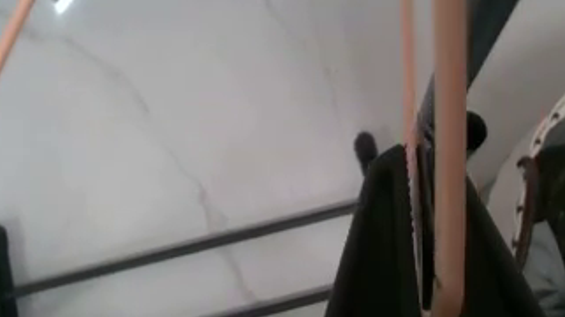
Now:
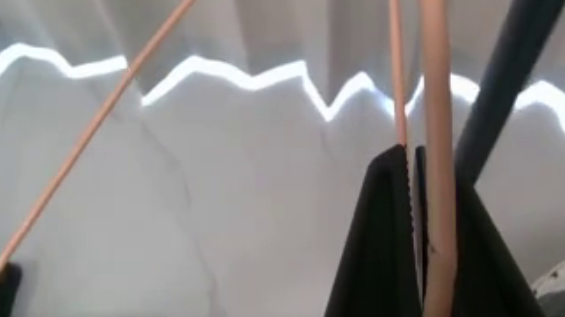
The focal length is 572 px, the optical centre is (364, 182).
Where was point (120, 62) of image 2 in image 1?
out of view
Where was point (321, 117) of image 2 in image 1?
out of view
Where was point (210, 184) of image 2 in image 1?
[162, 85]
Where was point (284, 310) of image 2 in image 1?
[280, 196]
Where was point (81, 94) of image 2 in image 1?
out of view
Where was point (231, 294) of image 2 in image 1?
[223, 195]
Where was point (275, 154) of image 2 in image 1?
[221, 33]
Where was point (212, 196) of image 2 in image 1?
[169, 98]
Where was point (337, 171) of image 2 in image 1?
[293, 35]
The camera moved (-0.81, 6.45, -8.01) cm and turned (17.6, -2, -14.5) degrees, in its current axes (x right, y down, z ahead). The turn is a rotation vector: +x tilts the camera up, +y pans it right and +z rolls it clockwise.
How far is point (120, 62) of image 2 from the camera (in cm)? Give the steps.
Match in image 1: out of view, so can't triangulate
Depth by eye ≈ 130.2 cm
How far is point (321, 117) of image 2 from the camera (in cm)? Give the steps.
Match in image 1: out of view, so can't triangulate
Depth by eye ≈ 130.5 cm
